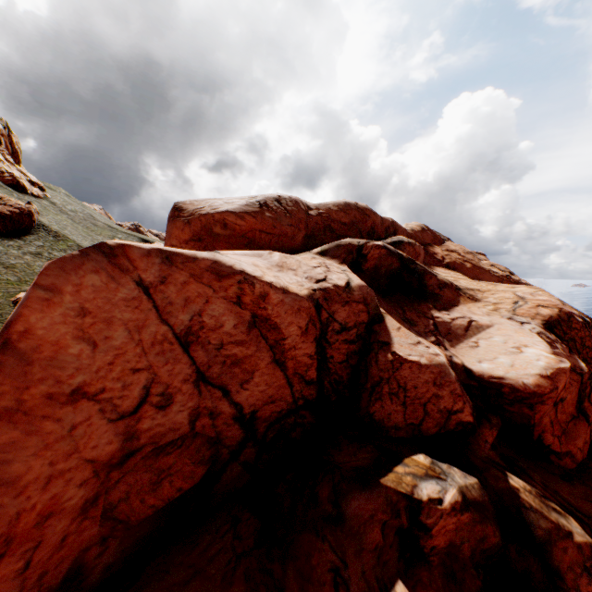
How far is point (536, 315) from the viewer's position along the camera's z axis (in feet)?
65.4

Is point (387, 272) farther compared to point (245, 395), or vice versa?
point (387, 272)

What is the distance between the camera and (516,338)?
57.3 ft

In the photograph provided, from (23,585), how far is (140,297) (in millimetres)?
8802

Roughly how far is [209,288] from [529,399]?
1637 centimetres

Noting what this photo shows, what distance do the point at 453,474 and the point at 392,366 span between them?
16.4ft

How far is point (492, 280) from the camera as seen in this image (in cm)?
3338

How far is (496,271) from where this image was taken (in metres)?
34.6

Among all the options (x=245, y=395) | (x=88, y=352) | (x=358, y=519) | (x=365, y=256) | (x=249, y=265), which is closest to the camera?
(x=88, y=352)

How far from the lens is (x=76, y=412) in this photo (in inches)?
383

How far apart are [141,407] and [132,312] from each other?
143 inches

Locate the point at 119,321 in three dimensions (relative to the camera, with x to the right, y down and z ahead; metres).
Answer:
(-6.49, 0.94, 10.90)

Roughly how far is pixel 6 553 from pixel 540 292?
31378 millimetres

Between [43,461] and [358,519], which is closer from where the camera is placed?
[43,461]

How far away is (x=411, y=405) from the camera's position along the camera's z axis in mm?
14305

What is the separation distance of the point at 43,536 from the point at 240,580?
19.4 ft

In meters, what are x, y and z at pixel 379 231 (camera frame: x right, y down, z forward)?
(8.14, -6.25, 28.77)

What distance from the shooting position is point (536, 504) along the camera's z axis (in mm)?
11977

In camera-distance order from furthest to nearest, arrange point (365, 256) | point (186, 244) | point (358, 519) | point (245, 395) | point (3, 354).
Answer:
point (186, 244) > point (365, 256) > point (245, 395) > point (358, 519) > point (3, 354)

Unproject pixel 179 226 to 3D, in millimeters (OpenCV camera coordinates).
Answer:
(-9504, -5718, 24234)

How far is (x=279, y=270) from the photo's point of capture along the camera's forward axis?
58.4ft

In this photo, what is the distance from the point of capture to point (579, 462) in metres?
15.9
